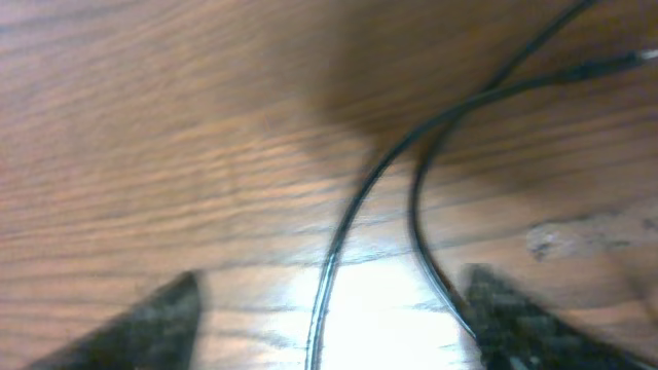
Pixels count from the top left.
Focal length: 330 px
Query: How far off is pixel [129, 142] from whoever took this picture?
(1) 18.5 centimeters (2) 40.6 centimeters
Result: 1
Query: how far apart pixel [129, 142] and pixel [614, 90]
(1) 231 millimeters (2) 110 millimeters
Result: 1
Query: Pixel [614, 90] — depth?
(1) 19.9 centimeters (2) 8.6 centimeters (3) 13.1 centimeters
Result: 3
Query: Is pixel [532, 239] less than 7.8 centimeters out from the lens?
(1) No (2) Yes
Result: 1
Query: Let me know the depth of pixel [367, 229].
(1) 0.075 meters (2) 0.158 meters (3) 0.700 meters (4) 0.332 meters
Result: 2
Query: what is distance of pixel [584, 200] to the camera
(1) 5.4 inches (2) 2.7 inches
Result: 1
